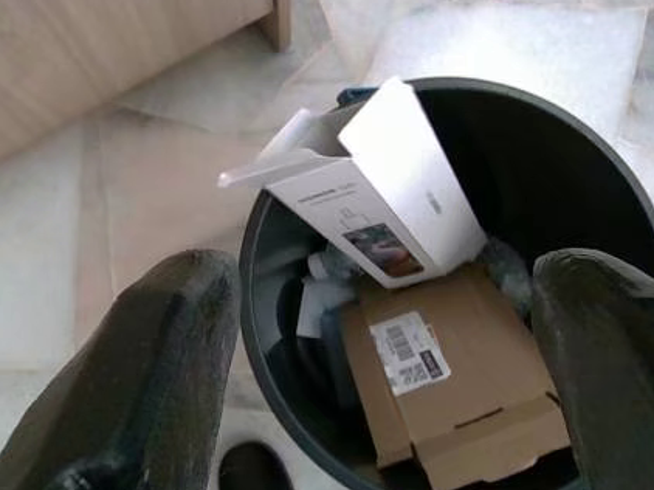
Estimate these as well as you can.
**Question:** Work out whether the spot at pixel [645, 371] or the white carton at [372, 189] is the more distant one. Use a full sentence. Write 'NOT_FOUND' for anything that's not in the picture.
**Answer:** In terms of distance to the camera, between the spot at pixel [645, 371] and the white carton at [372, 189] the larger belongs to the white carton at [372, 189].

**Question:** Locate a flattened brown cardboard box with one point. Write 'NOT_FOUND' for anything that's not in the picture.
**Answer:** [450, 382]

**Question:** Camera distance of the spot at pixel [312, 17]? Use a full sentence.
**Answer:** The picture puts the spot at pixel [312, 17] at a depth of 75.3 cm.

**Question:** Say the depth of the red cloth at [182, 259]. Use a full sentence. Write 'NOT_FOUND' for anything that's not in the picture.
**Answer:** NOT_FOUND

